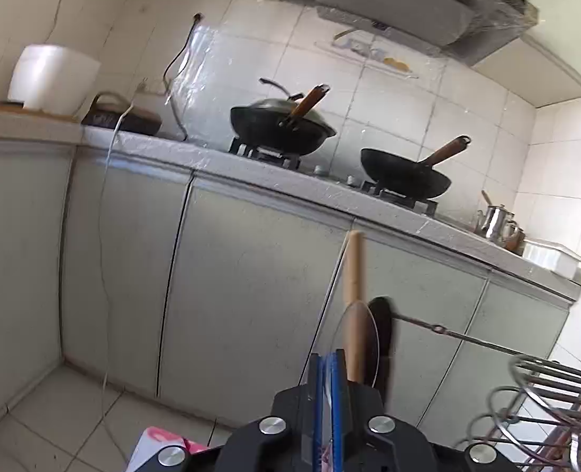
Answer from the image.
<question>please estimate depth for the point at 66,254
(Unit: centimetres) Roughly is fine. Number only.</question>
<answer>78</answer>
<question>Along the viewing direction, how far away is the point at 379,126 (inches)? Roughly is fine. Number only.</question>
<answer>48</answer>
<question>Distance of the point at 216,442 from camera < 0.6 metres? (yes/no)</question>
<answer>no</answer>
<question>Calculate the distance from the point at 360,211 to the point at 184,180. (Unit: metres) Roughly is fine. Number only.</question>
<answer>0.42</answer>
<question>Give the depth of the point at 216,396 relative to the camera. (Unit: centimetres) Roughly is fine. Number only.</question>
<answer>83</answer>
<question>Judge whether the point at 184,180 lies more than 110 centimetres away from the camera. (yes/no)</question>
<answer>no</answer>
